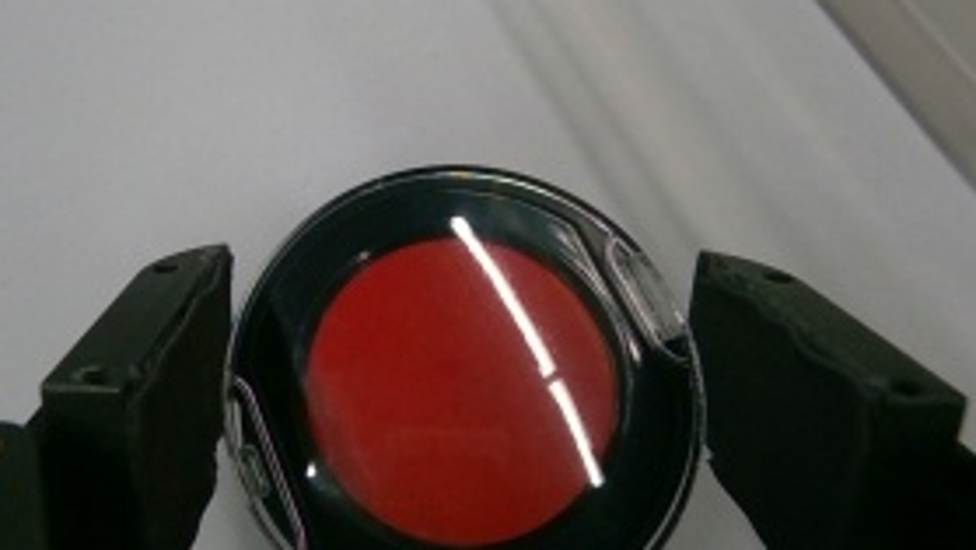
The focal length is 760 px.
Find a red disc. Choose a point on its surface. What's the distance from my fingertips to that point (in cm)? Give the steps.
Where the fingertips would meet: at (443, 285), depth ≈ 11.2 cm
Red disc: at (460, 362), depth ≈ 8.3 cm
Ahead = object depth - fingertip depth = 8.3 - 11.2 = -2.9 cm
Right of the fingertips ≈ -0.1 cm
Down from the fingertips ≈ 0.7 cm
Straight-line distance = √(ahead² + right² + down²) = √((-2.9)² + (-0.1)² + 0.7²) = 3.0 cm
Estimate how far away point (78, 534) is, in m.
0.07
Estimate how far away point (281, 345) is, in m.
0.08
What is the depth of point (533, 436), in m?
0.08
